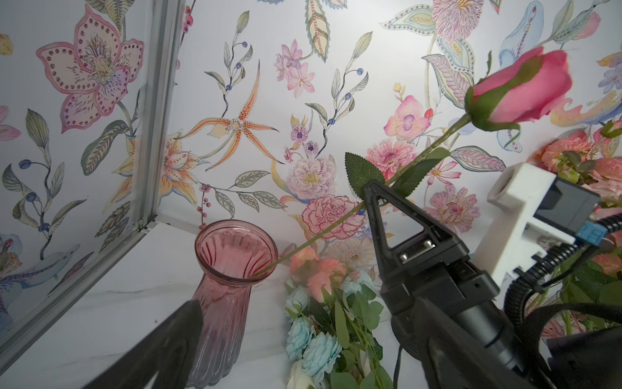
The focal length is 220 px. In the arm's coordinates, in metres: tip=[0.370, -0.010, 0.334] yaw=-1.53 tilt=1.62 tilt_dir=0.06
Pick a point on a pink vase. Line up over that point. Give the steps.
Pink vase: at (224, 313)
Spot straight below the gripper: below the picture
Error right in the picture: about -0.034 m
Error up in the picture: about 0.123 m
Picture right, in the arm's axes = (cos(yaw), sin(yaw)) = (cos(-1.53), sin(-1.53)) = (0.041, -0.999)
Picture up, in the arm's axes = (-sin(yaw), cos(yaw)) = (0.999, 0.041)
Move = error right * picture right + error up * picture up = -0.034 * (0.041, -0.999) + 0.123 * (0.999, 0.041) = (0.121, 0.039) m
Target = tip + move = (0.370, -0.010) + (0.121, 0.039) = (0.491, 0.029) m
Length of the move = sqrt(0.121^2 + 0.039^2) = 0.127 m
Lined up to begin with (within 0.02 m)? 0.127 >= 0.02, so no
